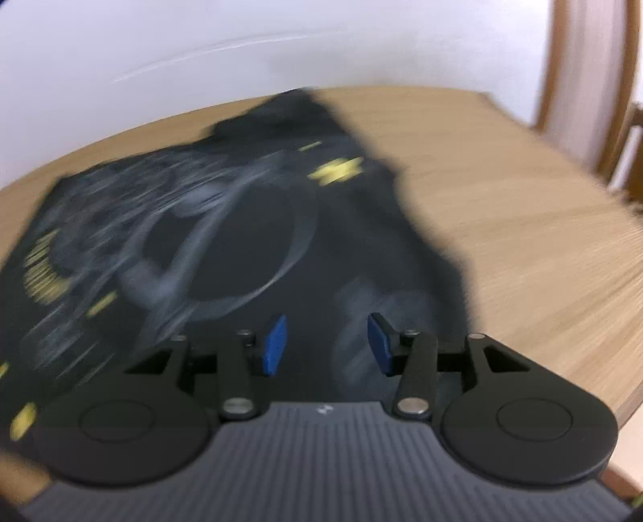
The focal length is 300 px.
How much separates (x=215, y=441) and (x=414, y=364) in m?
0.06

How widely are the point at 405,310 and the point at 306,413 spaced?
16.2cm

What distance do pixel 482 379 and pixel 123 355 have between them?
0.20 m

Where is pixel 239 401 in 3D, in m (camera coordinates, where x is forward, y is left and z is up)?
(0.063, 0.020, -0.029)

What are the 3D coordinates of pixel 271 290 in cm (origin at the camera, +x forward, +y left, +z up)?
(21.4, 4.1, -1.0)

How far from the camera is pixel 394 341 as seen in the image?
4.29 inches

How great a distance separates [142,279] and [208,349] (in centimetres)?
16.4

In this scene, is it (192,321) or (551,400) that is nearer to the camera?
(551,400)

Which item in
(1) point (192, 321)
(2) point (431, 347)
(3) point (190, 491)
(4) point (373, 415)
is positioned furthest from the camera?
(1) point (192, 321)

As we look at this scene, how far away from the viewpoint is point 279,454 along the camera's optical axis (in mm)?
47

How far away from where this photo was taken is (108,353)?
163 millimetres

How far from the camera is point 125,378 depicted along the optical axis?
63 millimetres

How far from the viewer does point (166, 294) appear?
0.664ft

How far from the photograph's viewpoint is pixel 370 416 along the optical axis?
58 millimetres

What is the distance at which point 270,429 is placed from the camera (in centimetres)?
5.4

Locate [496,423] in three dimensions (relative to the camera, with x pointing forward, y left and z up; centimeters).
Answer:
(5.1, -3.6, -3.1)

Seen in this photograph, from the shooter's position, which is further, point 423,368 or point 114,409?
point 423,368

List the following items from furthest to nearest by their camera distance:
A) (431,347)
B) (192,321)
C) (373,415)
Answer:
(192,321), (431,347), (373,415)

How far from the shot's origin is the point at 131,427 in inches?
1.86

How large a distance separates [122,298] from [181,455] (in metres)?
0.20

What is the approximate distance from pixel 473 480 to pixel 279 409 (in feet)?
0.14

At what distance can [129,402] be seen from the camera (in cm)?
5.5
